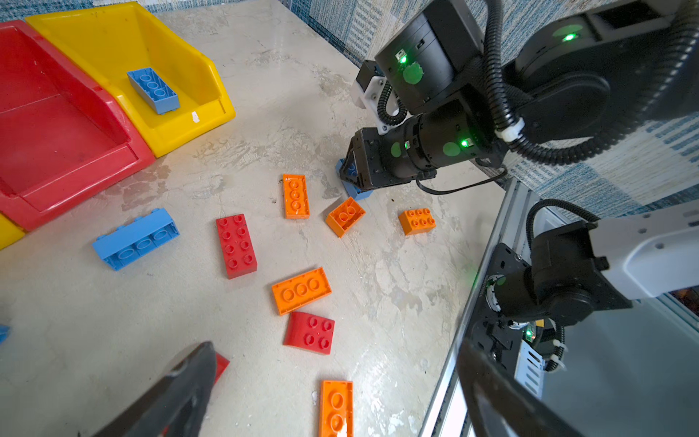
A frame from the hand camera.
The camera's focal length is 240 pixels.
Query: Which edge of the photo, right or left, is the blue brick seen at column 120, row 248 farther from?
Result: right
Query: Placing cropped thumbnails of the orange brick seen at column 304, row 288 and the blue brick seen at column 120, row 248 side by side in their original left-to-right order, which would be at the right end, the blue brick seen at column 120, row 248 or the orange brick seen at column 304, row 288?
Result: the orange brick
